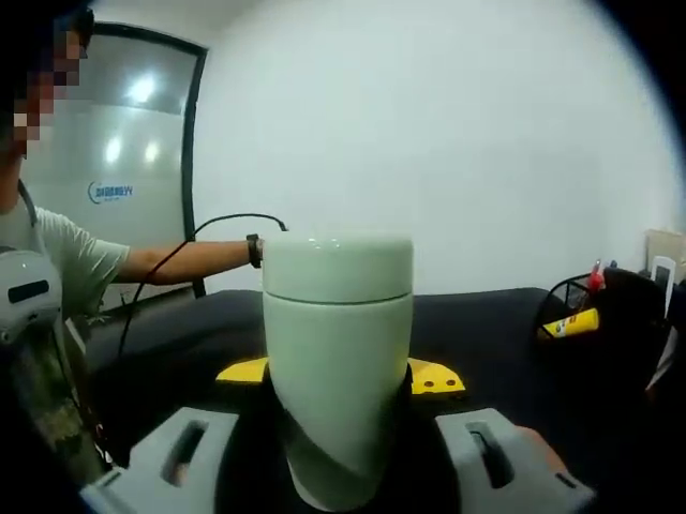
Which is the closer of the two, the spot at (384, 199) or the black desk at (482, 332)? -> The black desk at (482, 332).
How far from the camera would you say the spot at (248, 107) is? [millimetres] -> 730 mm.
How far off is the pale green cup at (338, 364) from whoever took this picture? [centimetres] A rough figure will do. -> 7 cm.
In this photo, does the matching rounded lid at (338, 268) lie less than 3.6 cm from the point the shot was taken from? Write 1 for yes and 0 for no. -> 0
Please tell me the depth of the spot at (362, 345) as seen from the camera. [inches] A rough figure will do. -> 3 in.
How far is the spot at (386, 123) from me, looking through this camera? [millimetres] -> 550 mm.
